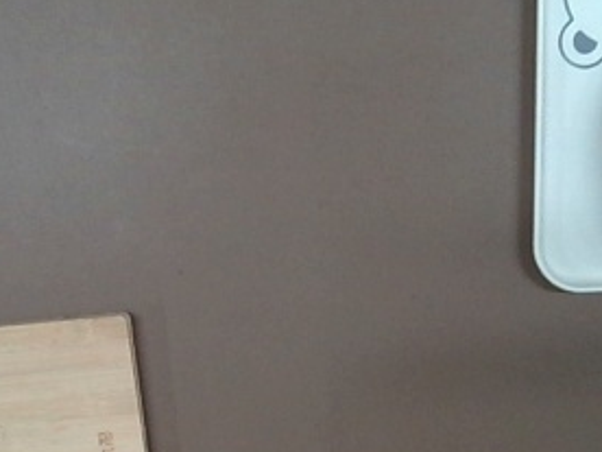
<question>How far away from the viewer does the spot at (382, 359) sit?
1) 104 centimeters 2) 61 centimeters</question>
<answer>2</answer>
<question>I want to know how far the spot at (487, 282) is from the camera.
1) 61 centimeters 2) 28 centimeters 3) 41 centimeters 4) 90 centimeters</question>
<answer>1</answer>
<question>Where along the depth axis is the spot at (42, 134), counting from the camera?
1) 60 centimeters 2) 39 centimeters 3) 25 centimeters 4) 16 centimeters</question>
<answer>1</answer>
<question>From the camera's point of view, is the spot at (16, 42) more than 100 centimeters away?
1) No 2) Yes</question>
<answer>1</answer>
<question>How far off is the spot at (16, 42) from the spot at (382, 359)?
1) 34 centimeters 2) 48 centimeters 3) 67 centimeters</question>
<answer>1</answer>
